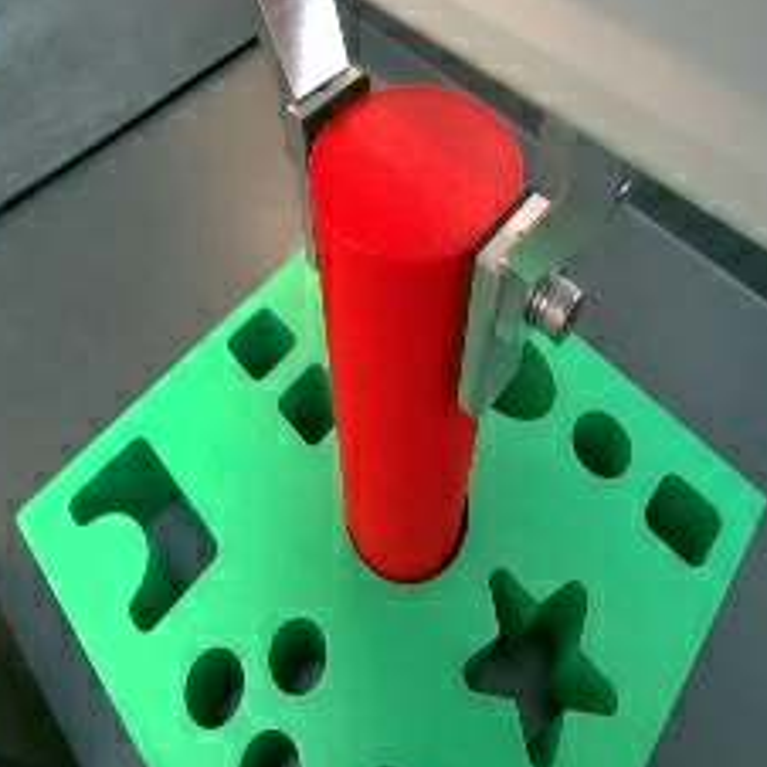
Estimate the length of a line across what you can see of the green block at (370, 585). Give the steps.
Actual size ~ 24.9 cm
Opposite edges: (84, 452), (662, 721)
Apparent size = sqrt((662 - 84)**2 + (721 - 452)**2) = 638 px
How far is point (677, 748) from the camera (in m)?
0.231
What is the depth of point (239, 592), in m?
0.209
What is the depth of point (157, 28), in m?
0.426
